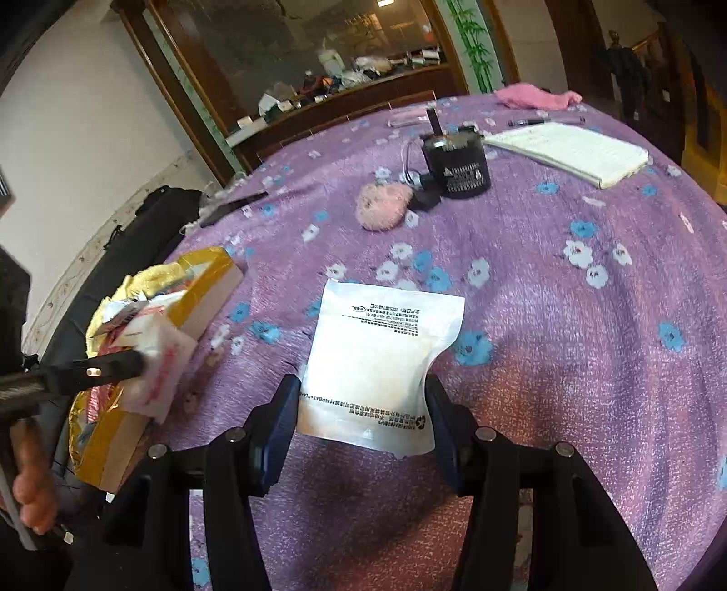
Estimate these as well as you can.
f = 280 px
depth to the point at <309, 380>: 0.12 meters
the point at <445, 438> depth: 0.08 meters
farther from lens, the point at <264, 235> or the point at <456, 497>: the point at <264, 235>
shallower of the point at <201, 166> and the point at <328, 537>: the point at <328, 537>
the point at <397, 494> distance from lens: 0.10 meters
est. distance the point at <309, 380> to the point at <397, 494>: 0.07 meters
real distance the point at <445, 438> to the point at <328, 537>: 0.08 meters
